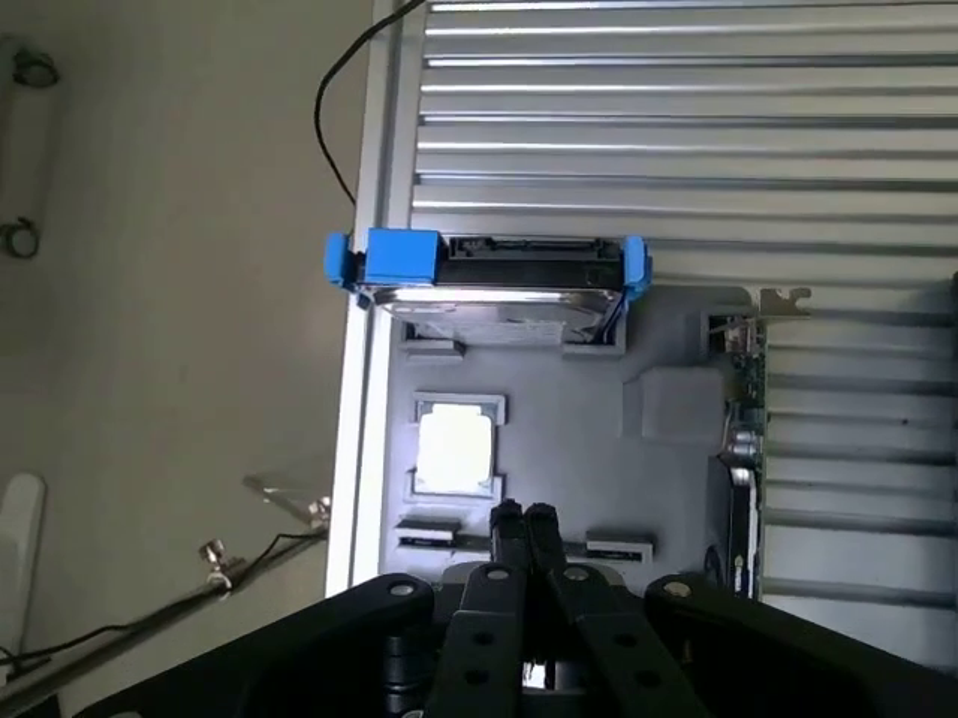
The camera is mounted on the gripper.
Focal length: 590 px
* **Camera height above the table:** 35.7 cm
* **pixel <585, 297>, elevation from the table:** 14.5 cm
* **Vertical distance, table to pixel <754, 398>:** 7.4 cm
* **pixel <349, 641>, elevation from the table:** 26.5 cm
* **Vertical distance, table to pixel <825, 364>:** 0.0 cm
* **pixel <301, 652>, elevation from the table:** 27.2 cm
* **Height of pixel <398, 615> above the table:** 25.8 cm
